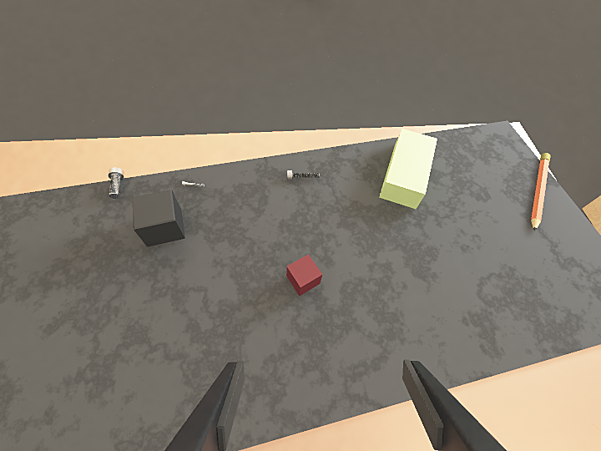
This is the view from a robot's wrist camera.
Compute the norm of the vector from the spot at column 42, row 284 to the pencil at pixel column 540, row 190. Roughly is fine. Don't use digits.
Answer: twenty-one inches
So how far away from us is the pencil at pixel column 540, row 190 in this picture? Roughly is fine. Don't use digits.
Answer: fifteen inches
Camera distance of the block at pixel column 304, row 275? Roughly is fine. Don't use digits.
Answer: twelve inches
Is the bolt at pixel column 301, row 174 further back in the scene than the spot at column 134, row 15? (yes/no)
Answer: no
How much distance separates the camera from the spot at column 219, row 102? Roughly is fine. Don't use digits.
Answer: sixty-nine inches
